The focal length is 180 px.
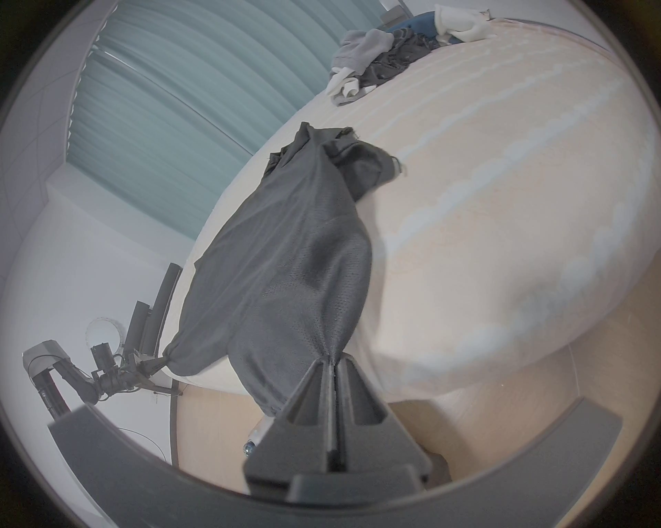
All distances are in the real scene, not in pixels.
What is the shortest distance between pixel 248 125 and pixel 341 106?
145.1 cm

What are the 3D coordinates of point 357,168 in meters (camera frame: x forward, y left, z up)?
(0.148, -0.025, 0.086)

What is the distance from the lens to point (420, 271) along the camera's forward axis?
90mm

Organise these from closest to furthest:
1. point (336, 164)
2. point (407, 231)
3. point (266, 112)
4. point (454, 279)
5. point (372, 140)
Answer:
point (454, 279)
point (407, 231)
point (336, 164)
point (372, 140)
point (266, 112)

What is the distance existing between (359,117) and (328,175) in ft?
0.665

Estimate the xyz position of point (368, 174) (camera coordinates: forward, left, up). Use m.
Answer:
(0.145, -0.034, 0.079)

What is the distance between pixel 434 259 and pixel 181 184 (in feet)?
8.113

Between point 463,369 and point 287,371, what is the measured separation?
10.9 centimetres

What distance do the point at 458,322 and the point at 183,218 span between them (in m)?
2.844

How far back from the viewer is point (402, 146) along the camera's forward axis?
0.143 meters

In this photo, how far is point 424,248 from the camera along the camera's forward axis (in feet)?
0.306

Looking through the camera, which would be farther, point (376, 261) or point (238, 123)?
point (238, 123)

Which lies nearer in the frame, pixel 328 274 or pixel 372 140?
pixel 328 274

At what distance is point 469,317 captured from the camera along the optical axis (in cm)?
6.8

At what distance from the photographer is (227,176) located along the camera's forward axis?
1633 millimetres

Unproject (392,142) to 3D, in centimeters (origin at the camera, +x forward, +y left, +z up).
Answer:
(15.7, -6.4, 12.6)

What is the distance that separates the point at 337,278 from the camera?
0.364 feet

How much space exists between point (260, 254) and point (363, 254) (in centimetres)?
14.8

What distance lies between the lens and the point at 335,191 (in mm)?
133

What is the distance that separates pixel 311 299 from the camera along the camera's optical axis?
112mm

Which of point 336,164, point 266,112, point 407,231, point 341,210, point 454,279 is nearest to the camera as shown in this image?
point 454,279

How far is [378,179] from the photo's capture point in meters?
0.141

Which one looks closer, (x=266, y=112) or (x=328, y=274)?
(x=328, y=274)
